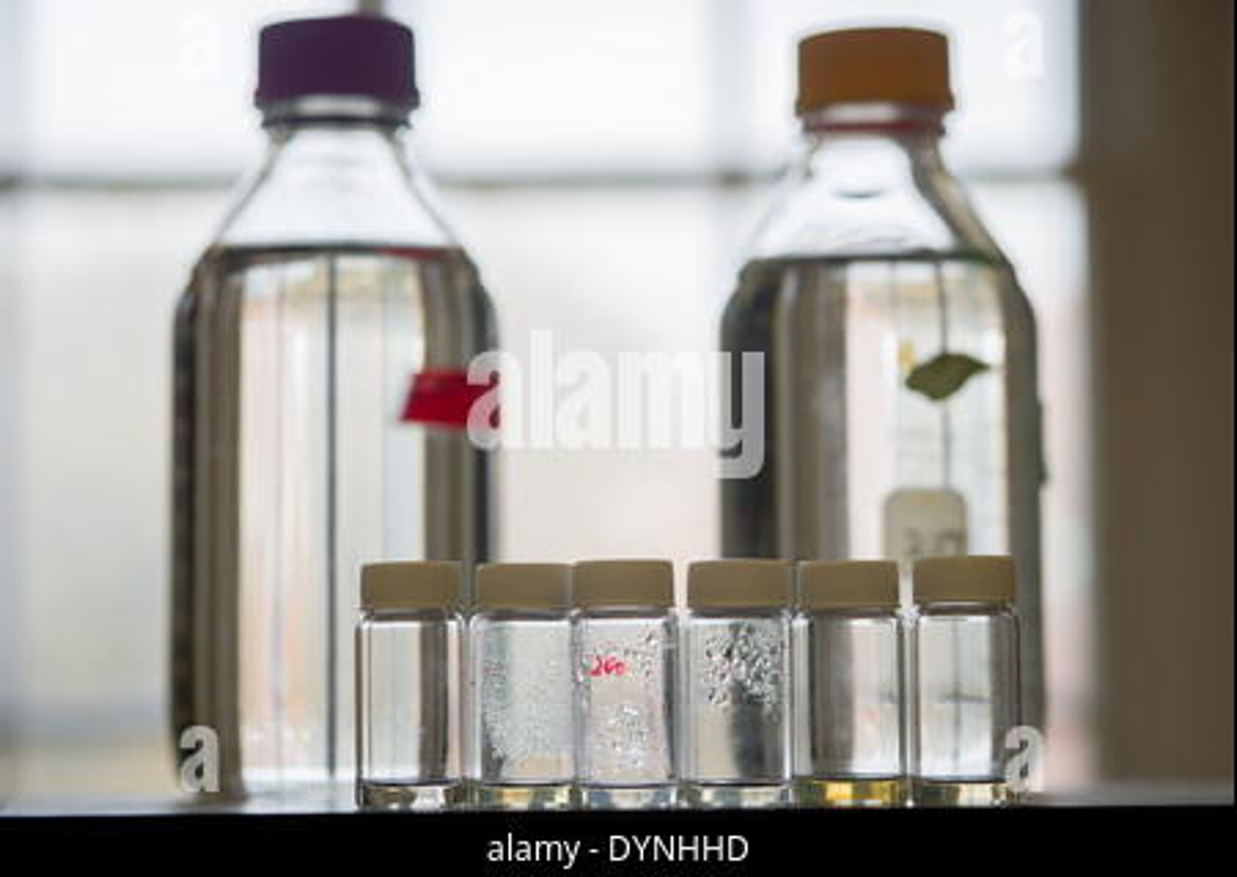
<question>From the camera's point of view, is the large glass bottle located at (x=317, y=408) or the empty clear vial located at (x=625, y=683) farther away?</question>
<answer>The large glass bottle.</answer>
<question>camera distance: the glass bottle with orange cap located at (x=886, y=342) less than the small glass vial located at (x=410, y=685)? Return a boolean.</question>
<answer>False</answer>
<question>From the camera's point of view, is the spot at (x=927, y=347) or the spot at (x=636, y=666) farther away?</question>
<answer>The spot at (x=927, y=347).</answer>
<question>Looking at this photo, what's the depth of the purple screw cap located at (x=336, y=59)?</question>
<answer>94.1 centimeters.</answer>
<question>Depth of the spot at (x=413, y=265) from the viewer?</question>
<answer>99.7 centimeters.</answer>
